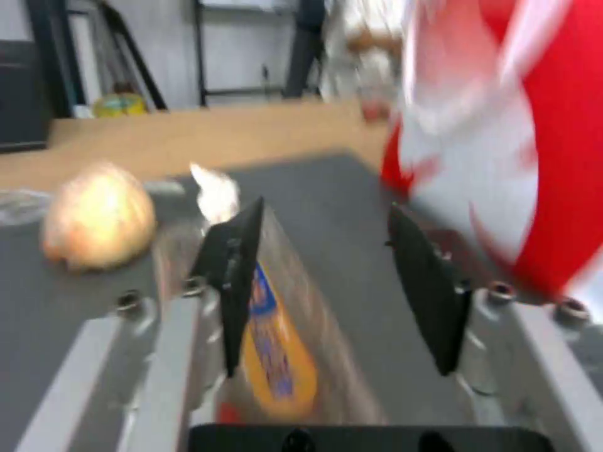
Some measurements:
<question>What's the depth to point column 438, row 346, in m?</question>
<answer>0.092</answer>
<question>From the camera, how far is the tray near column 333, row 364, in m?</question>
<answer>0.229</answer>
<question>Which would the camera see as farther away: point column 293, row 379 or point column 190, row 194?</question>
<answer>point column 190, row 194</answer>
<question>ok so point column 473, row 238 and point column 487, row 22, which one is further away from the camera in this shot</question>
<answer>point column 473, row 238</answer>
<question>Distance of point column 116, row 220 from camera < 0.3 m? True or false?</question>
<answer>True.</answer>
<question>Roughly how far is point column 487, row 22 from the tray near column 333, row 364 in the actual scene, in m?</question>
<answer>0.241</answer>
